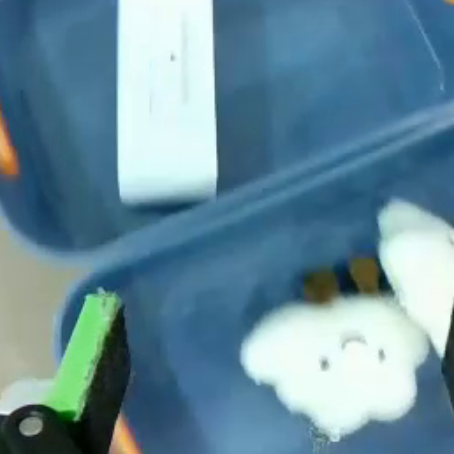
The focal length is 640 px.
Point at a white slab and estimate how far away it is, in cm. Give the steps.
Position in the image: (166, 74)
Opposite edges: (117, 74), (213, 74)
Apparent size = 213 - 117 = 96 px
Physical size ≈ 4.7 cm
Depth = focal length * physical size / apparent size = 640 * 4.7 / 96 = 31.3 cm
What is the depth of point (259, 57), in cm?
38.9
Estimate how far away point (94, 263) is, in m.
0.273
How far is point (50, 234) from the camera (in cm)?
32.8
